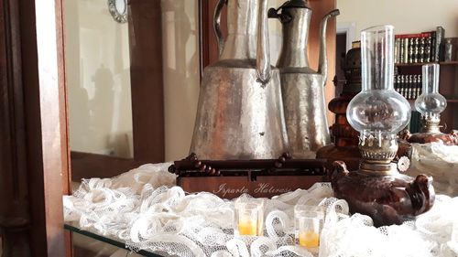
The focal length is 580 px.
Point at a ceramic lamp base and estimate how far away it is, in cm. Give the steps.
Position in the image: (383, 194)
Edge pixels: (332, 185), (432, 203)
Size in the image = sqrt((432 - 332)^2 + (203 - 185)^2) = 102 px
Actual size: about 14.5 cm
Distance from the camera = focal length * actual size / size in the image = 580 * 14.5 / 102 = 82.5 cm
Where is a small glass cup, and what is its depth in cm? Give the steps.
Position in the image: (308, 226)
Edge pixels: (306, 205), (309, 250)
Size in the image = sqrt((309 - 306)^2 + (250 - 205)^2) = 45 px
Actual size: about 6.3 cm
Distance from the camera = focal length * actual size / size in the image = 580 * 6.3 / 45 = 81.2 cm
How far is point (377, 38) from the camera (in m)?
0.906
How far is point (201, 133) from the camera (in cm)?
113.9
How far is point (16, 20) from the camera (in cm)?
89.2
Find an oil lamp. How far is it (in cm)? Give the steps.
Position in the image: (379, 141)
Edge pixels: (372, 27), (385, 223)
Size in the image = sqrt((385 - 372)^2 + (223 - 27)^2) = 196 px
Actual size: about 29.2 cm
Distance from the camera = focal length * actual size / size in the image = 580 * 29.2 / 196 = 86.4 cm
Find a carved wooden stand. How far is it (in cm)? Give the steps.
Position in the image: (247, 176)
Edge pixels: (169, 170), (324, 174)
Size in the image = sqrt((324 - 169)^2 + (174 - 170)^2) = 155 px
Actual size: about 27.8 cm
Distance from the camera = focal length * actual size / size in the image = 580 * 27.8 / 155 = 104.0 cm
